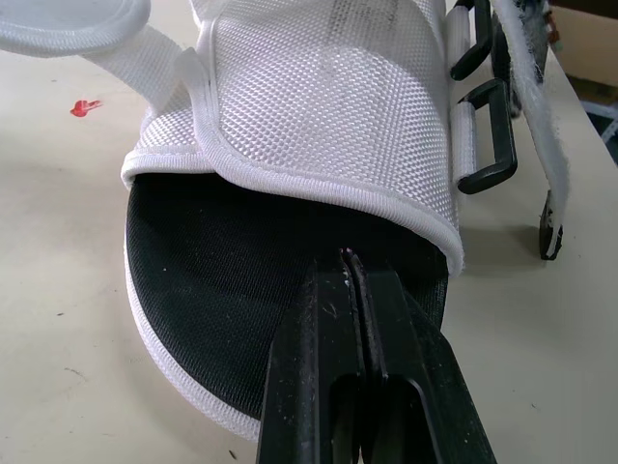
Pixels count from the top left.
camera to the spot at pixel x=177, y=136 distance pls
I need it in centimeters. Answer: 10.8 cm or so.
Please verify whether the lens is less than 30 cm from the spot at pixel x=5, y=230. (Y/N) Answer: Y
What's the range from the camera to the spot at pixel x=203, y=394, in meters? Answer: I'd estimate 0.088 m.
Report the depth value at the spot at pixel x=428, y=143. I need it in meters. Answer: The camera is 0.108 m from the spot at pixel x=428, y=143.
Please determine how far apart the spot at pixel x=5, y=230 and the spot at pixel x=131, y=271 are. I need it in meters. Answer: About 0.049 m apart.
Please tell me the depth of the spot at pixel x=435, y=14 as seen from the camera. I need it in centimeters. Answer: 12.3 cm or so.
